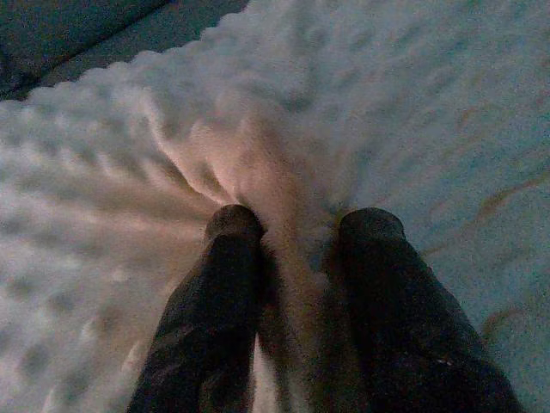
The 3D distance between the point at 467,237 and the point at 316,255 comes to 44 millimetres.
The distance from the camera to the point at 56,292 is 104 millimetres.
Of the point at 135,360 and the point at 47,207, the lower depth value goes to the point at 135,360.
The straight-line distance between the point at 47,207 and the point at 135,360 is 66 millimetres.
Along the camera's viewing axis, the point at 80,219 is 117 millimetres out.
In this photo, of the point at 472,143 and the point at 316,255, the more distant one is the point at 472,143.
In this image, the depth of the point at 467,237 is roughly 95 millimetres.
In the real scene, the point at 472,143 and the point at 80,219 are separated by 129 millimetres, point to point.
